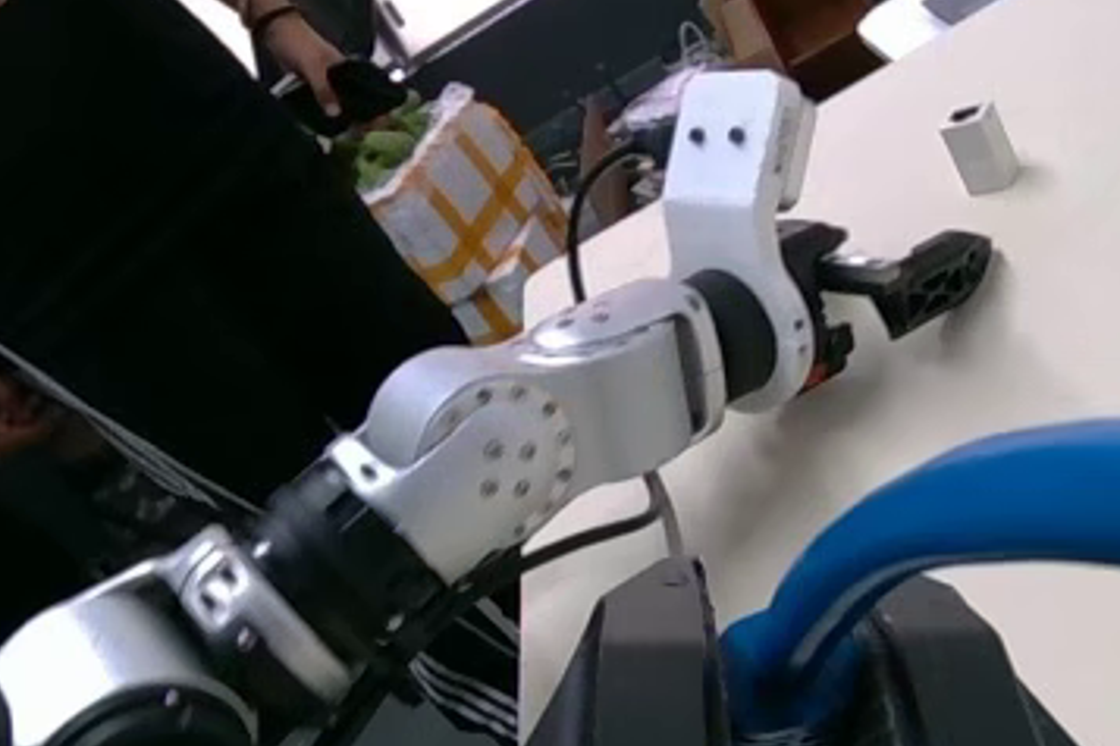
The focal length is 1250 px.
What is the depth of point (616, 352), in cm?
39.2
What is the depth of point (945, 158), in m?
0.583
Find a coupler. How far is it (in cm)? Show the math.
Location: (983, 145)
Endpoints: (961, 106), (999, 189)
Size in the image = sqrt((999 - 961)**2 + (189 - 106)**2) = 91 px
Actual size ~ 3.9 cm
Distance = focal length * actual size / size in the image = 1250 * 3.9 / 91 = 53.6 cm
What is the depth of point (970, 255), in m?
0.481
